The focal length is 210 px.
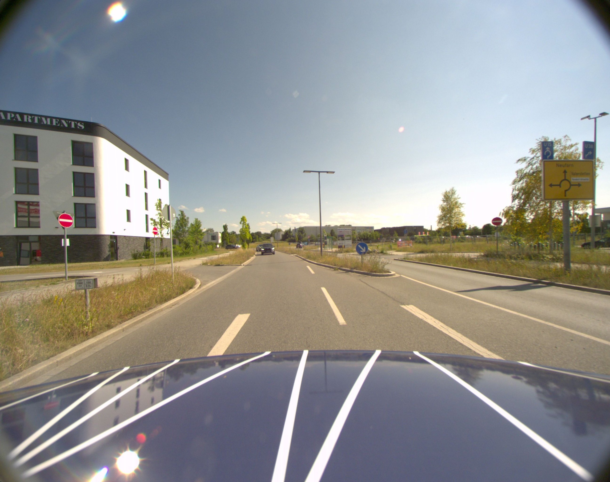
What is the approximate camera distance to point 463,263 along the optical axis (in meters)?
11.9

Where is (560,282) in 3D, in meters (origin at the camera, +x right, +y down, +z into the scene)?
(8.26, 1.27, 6.95)

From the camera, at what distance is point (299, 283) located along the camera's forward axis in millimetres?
8382

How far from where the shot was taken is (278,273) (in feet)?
36.4

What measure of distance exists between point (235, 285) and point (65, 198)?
2566 centimetres

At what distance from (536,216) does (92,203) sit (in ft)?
125

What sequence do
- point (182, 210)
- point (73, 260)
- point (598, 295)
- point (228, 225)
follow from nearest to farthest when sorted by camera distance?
point (598, 295)
point (73, 260)
point (182, 210)
point (228, 225)

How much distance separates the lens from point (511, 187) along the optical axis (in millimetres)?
15084

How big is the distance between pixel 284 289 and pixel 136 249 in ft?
97.7

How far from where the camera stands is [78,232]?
21.8m

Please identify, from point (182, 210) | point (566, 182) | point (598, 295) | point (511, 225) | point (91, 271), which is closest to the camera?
point (598, 295)

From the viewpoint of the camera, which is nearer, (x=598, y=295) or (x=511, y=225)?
(x=598, y=295)

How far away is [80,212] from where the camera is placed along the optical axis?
2220 cm

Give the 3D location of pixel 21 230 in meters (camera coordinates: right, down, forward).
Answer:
(-27.00, -1.21, 20.29)

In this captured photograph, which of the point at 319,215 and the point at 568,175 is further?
the point at 319,215

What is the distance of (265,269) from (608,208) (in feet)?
198

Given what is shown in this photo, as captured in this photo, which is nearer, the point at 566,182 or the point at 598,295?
the point at 598,295

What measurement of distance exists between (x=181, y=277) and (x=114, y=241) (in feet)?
72.4

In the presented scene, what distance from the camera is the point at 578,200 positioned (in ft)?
24.3

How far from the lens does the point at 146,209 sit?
102ft

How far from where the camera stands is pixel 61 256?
840 inches

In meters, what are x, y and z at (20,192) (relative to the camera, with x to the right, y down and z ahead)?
(-27.45, -4.87, 20.54)

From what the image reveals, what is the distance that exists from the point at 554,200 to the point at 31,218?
37.5 meters
